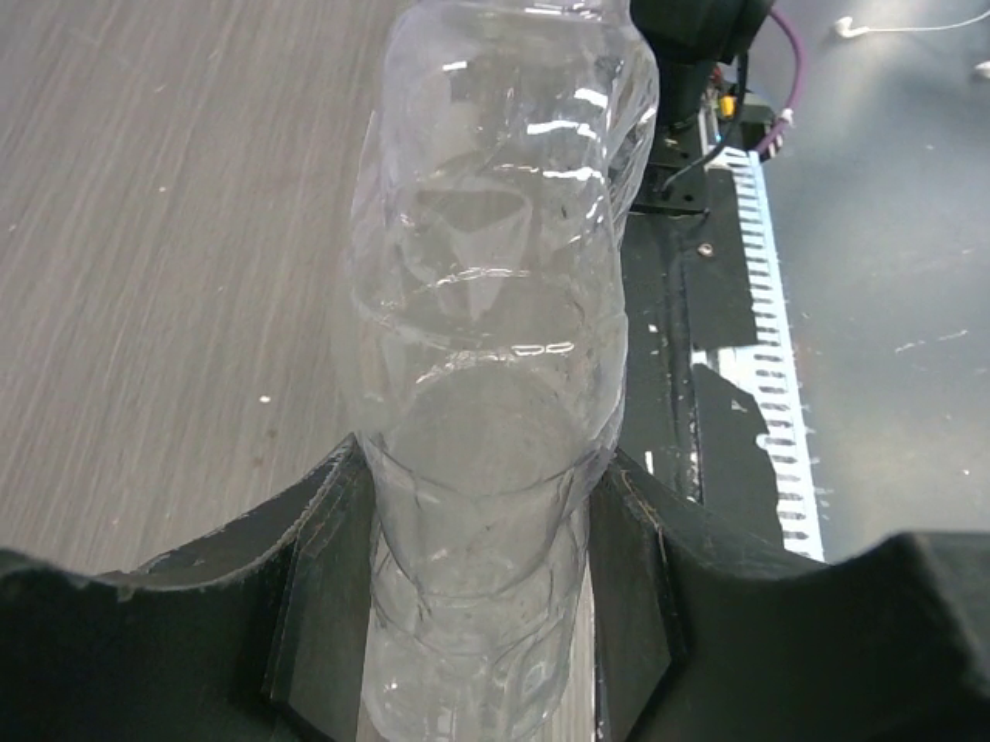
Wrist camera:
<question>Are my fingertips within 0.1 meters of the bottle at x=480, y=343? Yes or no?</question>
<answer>yes</answer>
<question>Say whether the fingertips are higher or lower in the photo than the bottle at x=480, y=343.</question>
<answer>lower</answer>
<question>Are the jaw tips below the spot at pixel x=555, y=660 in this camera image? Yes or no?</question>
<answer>no</answer>
